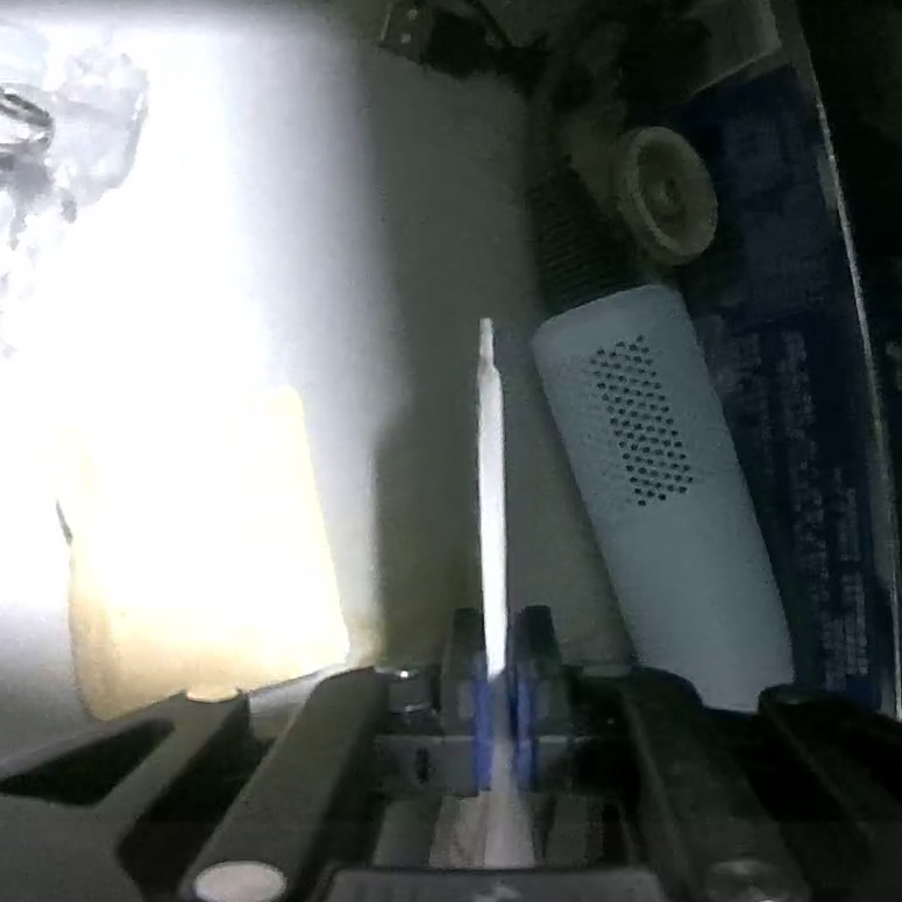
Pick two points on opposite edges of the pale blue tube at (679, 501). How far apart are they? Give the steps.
Physical span ≈ 4.3 cm
Edge pixels: (592, 531), (744, 479)
Span in the image = √((744 − 592)² + (531 − 479)²) = 161 px
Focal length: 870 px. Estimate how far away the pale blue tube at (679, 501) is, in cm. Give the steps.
Distance = focal length × physical span ÷ span in the image = 870 × 4.3 ÷ 161 = 23.2 cm
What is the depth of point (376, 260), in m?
0.197
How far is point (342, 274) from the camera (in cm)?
19.0
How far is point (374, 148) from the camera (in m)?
0.198
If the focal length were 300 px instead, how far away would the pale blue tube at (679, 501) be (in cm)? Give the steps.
Distance = focal length × physical span ÷ span in the image = 300 × 4.3 ÷ 161 = 8.0 cm
